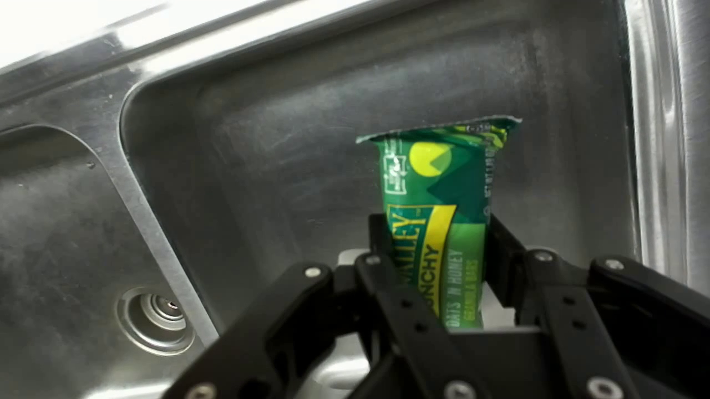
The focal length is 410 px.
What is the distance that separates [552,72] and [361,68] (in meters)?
0.169

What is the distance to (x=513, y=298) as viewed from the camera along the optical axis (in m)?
0.134

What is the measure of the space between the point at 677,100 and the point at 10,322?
2.659 ft

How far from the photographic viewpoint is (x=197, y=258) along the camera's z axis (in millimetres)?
373

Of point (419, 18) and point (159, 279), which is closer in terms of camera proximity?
point (419, 18)

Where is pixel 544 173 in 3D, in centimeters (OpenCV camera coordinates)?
(18.2, -2.6, 39.7)

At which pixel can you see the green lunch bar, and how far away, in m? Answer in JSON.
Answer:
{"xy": [436, 182], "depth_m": 0.146}

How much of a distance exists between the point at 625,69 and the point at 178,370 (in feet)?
2.117

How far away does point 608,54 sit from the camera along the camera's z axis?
0.875 ft

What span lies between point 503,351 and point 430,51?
32.8cm

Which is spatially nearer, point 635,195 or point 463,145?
point 463,145

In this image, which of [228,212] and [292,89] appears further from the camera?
[228,212]

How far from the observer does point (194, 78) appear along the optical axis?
34.3 centimetres

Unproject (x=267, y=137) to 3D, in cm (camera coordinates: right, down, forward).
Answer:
(-9.6, -6.7, 42.6)

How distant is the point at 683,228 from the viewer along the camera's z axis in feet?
0.905

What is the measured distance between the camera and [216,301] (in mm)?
384

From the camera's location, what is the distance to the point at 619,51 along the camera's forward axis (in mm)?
252

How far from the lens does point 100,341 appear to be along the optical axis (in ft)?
1.983
